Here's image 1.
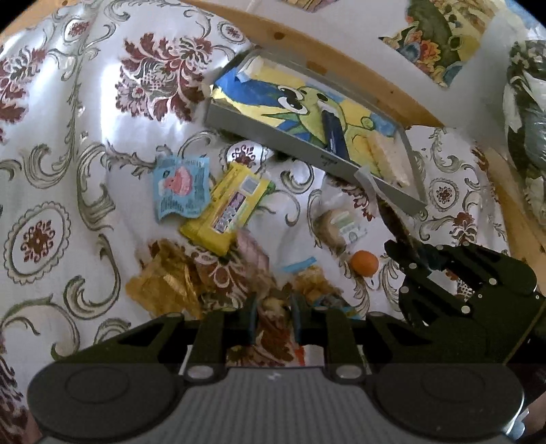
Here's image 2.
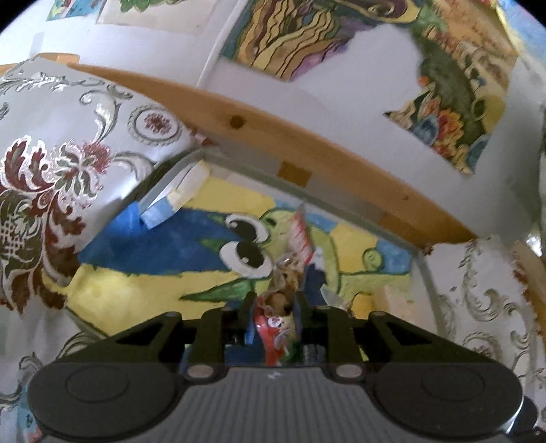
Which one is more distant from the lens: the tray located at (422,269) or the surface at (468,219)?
The surface at (468,219)
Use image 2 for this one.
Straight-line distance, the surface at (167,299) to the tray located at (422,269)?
13.0 inches
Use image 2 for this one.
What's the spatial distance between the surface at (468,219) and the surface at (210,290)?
21.7 inches
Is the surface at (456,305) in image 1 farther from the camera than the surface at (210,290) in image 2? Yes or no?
No
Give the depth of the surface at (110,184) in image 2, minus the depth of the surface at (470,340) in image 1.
3.1 inches
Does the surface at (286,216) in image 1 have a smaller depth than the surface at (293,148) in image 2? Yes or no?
Yes
